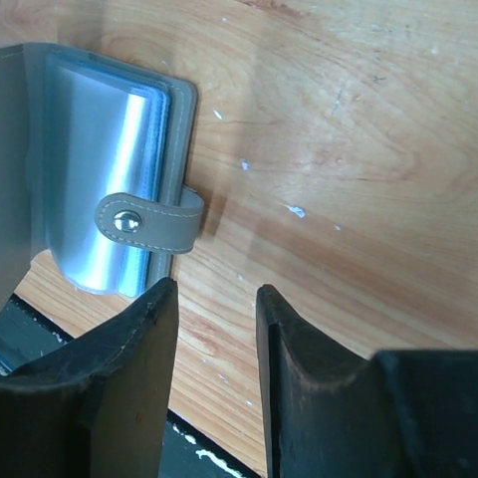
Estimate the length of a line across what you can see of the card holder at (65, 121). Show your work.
Actual span ~ 10.7 cm
Opposite edges: (60, 46), (91, 292)
Span in pixels = sqrt((91 - 60)**2 + (292 - 46)**2) = 248 px
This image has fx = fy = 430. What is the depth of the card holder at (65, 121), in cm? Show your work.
Distance = focal length * actual span / span in pixels = 430 * 10.7 / 248 = 18.6 cm
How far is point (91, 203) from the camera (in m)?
0.184
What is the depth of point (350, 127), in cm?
13.5
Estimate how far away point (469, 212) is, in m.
0.124
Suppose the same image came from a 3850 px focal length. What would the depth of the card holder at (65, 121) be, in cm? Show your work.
Distance = focal length * actual span / span in pixels = 3850 * 10.7 / 248 = 166.1 cm
